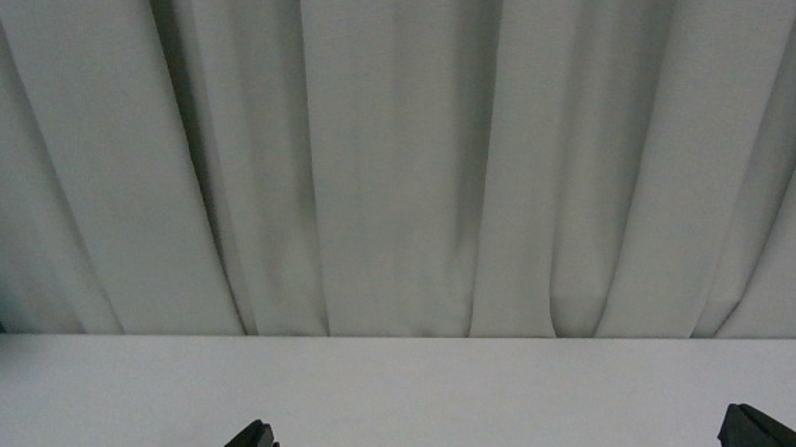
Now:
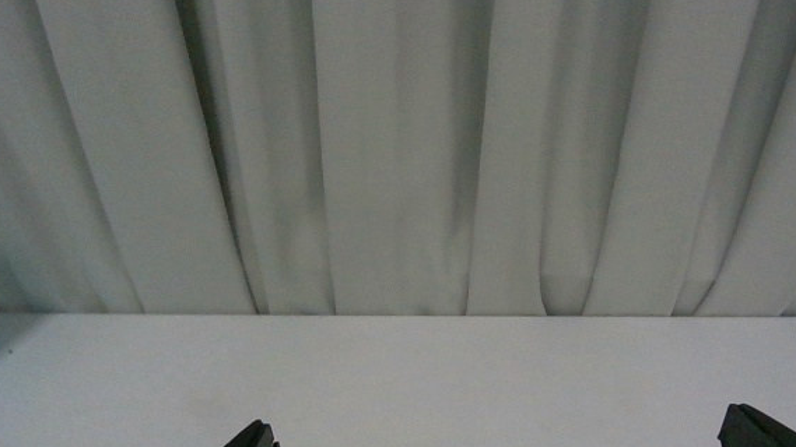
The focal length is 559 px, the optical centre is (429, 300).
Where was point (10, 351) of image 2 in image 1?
out of view
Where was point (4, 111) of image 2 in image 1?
out of view
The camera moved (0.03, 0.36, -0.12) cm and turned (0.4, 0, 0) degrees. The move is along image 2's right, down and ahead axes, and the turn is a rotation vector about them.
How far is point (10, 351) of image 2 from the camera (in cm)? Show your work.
Match in image 1: out of view, so can't triangulate
Estimated depth ≈ 57.9 cm
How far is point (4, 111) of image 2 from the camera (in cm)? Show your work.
Match in image 1: out of view, so can't triangulate
Estimated depth ≈ 46.3 cm
